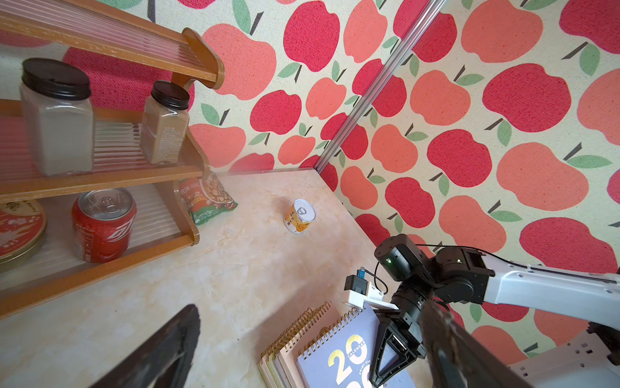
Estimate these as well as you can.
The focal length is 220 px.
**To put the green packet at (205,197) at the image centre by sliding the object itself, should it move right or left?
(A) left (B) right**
B

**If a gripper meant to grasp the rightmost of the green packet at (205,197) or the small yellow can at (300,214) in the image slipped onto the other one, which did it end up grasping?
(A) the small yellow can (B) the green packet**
B

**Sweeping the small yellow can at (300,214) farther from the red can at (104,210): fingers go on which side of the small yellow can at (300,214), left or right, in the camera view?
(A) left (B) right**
A

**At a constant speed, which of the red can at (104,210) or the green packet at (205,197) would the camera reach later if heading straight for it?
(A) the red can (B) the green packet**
B

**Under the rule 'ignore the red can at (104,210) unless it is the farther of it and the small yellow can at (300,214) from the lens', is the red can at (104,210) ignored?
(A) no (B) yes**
B

